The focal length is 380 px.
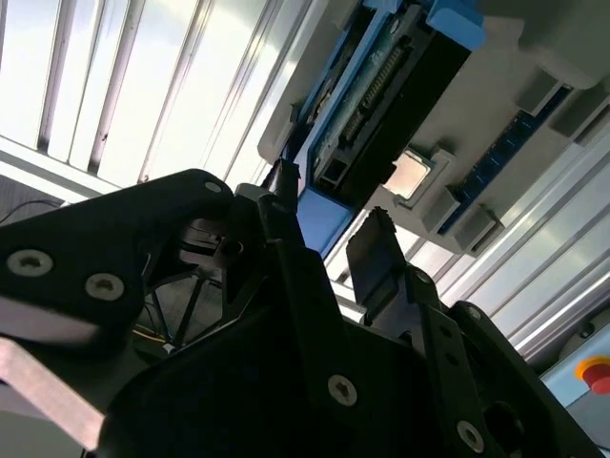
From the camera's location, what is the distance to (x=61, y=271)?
0.209 ft

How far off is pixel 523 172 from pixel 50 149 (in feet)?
1.24

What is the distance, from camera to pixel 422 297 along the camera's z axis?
0.11 meters

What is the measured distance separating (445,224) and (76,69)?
0.30m

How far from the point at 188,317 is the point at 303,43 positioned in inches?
46.20

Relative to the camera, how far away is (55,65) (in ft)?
0.88

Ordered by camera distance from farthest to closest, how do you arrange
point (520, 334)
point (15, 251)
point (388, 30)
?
1. point (520, 334)
2. point (388, 30)
3. point (15, 251)

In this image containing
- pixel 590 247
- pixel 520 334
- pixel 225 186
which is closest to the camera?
pixel 225 186

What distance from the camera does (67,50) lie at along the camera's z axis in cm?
26.2

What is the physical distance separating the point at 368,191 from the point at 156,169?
0.22 m

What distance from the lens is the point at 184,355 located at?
0.07m

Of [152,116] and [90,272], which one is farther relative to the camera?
[152,116]

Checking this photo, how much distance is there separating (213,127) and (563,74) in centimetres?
22.6

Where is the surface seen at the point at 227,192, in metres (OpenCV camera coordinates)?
(-0.021, -0.010, 0.107)

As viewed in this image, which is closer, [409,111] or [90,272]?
[90,272]

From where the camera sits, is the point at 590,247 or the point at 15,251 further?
the point at 590,247

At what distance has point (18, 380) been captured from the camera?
61mm

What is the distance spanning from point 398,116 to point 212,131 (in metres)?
0.20

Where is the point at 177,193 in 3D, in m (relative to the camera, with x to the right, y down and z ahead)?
(-0.032, -0.009, 0.097)

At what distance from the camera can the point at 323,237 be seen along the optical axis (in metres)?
0.15

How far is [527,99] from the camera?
10.21 inches

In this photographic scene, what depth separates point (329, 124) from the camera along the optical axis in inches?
6.19

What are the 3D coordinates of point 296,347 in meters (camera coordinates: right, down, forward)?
(-0.001, 0.022, 0.068)
